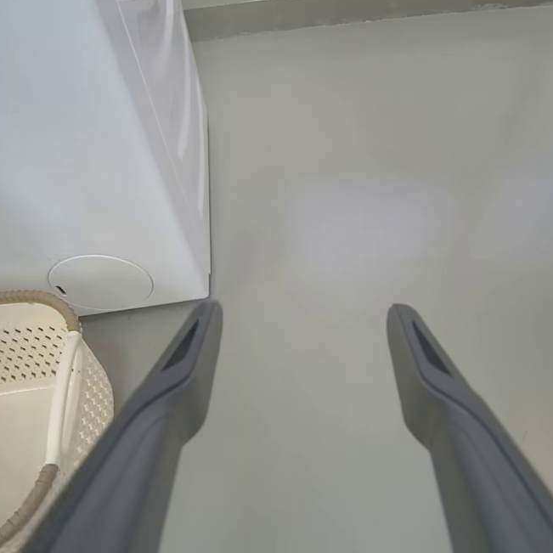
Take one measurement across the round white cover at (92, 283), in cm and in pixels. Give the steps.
Real size ≈ 10.0 cm
Edges: (49, 283), (152, 283)
Size in pixels = 152 - 49 = 103 px
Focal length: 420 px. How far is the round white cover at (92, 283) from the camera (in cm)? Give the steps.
Distance from the camera = focal length * real size / size in pixels = 420 * 10.0 / 103 = 40.8 cm
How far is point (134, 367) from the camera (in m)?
0.439
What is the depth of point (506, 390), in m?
0.399
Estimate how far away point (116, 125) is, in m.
0.292
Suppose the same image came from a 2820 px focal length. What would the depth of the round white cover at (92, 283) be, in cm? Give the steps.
Distance from the camera = focal length * real size / size in pixels = 2820 * 10.0 / 103 = 273.8 cm
